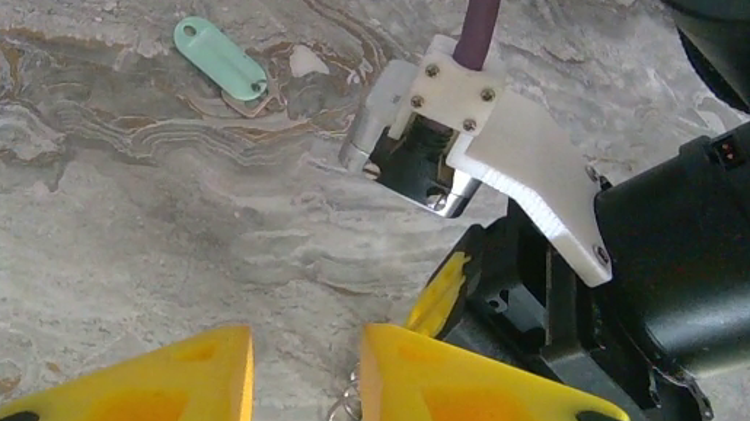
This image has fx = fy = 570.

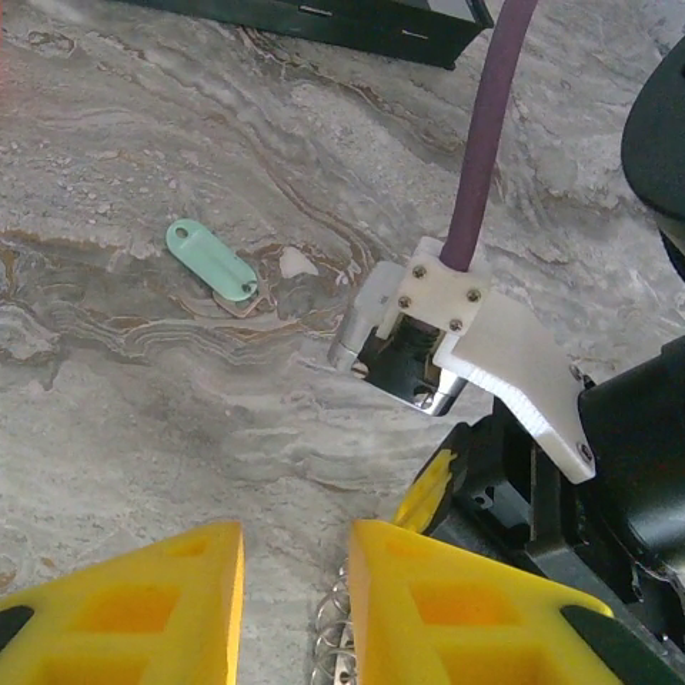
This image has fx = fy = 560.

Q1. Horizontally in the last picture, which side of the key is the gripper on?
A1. Right.

